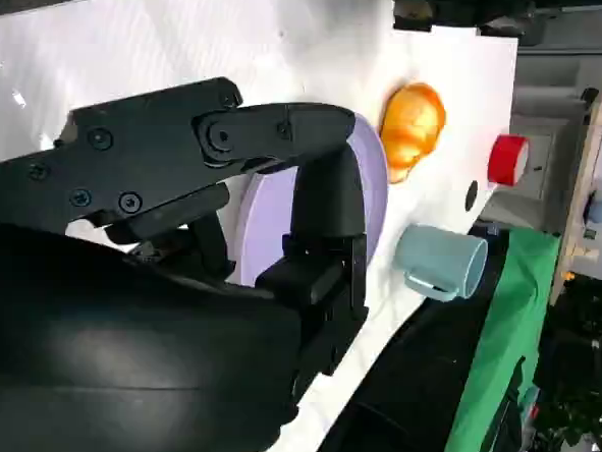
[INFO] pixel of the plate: (372,196)
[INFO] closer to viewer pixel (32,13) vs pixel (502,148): pixel (32,13)
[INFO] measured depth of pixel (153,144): 7.5 cm
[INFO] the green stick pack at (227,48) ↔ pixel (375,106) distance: green stick pack not visible
